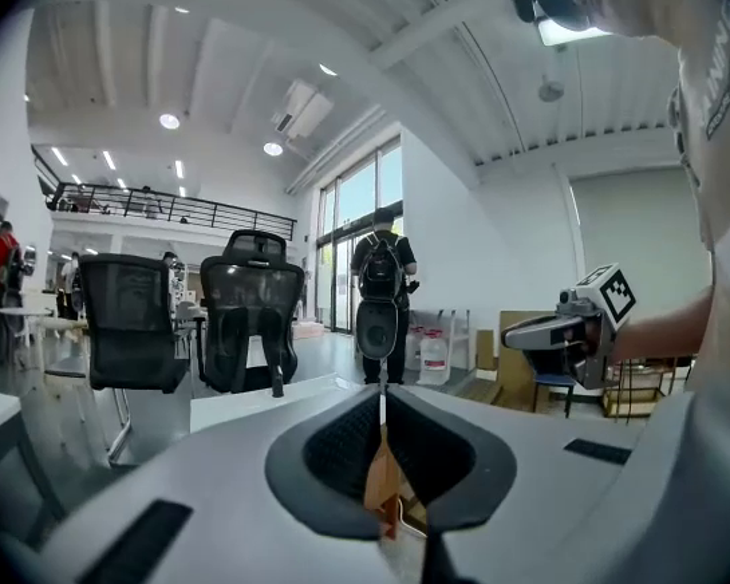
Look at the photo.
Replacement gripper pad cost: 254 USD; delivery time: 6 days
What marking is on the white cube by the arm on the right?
It has a black and white square marker pattern, like a fiducial tag.
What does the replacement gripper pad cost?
The replacement gripper pad costs 254 USD.
Work out whether the point at 425,241 or the point at 268,308 is the more distant one.
point at 425,241
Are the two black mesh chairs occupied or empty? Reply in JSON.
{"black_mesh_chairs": "empty"}
Verify: the point at 493,352 has smaller depth from the camera than the office chair @ 256,311. (Y/N)
N.
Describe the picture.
A wrist or gripper camera looks across a bright, high-ceilinged workspace with black mesh chairs, a person wearing a backpack near tall windows, and an arm with a tagged gripper device on the right.
